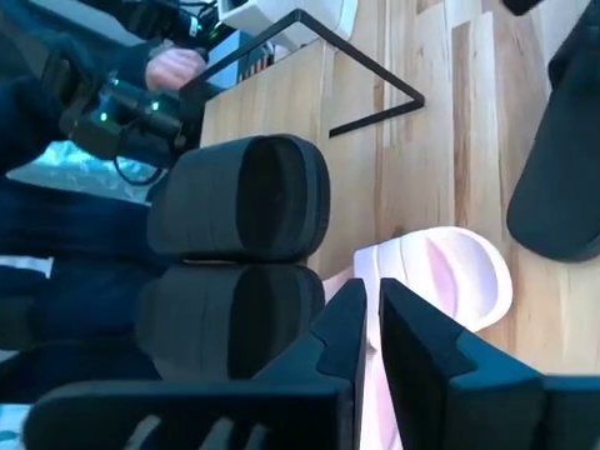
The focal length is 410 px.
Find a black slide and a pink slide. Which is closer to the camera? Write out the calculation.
Black slide: pixel (241, 200), depth ~ 28.8 cm
Pink slide: pixel (441, 260), depth ~ 35.6 cm
Comparison: 28.8 < 35.6
Answer: black slide
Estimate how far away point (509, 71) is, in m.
0.377
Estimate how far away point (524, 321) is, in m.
0.328
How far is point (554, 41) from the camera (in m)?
0.353
